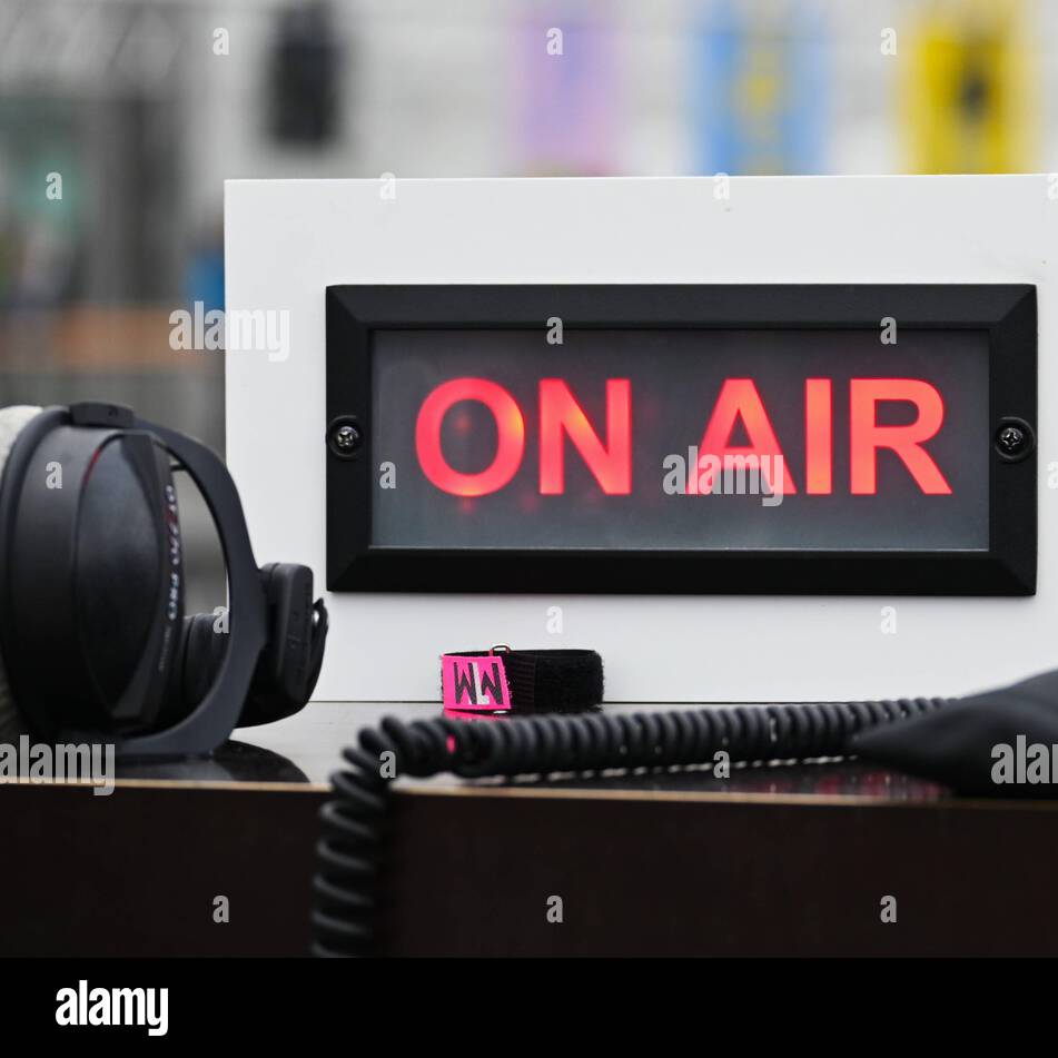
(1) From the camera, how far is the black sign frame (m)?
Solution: 0.93 m
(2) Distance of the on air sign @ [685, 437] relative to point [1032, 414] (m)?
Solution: 0.11 m
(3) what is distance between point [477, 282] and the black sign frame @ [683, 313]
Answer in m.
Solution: 0.07 m
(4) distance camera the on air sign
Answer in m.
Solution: 0.93 m
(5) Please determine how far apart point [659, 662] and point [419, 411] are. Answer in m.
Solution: 0.11 m
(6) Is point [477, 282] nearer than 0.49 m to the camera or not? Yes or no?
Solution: No
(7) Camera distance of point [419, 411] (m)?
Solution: 0.93 m
